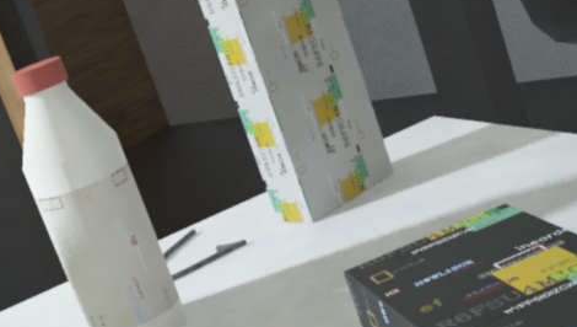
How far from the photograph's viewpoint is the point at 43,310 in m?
0.817

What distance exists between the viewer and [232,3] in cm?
76.4

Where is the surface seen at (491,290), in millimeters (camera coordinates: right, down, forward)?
(70, 44, 408)

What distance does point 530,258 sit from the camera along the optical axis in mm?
424

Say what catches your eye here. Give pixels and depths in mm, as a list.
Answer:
- box (295,80): 793 mm
- bottle (96,216): 655 mm

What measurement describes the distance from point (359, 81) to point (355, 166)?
2.36 inches

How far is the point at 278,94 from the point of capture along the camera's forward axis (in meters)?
0.783

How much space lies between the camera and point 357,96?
2.719 ft

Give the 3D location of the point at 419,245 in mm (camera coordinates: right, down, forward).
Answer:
(53, 33, 475)

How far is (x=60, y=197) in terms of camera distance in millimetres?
652

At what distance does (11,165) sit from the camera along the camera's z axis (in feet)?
8.897

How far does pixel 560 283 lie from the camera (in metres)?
0.396
